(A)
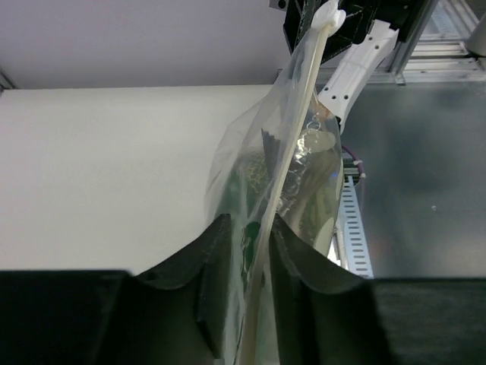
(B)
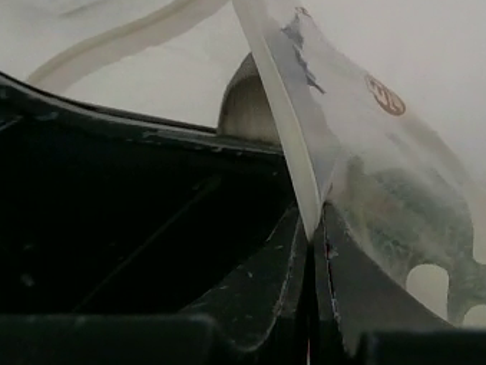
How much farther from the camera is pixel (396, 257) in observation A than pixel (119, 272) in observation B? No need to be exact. 0.37 m.
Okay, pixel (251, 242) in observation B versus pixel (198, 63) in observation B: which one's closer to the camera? Pixel (251, 242) in observation B.
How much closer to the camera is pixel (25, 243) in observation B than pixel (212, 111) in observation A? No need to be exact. 0.57 m.
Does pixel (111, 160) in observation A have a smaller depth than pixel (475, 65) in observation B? No.
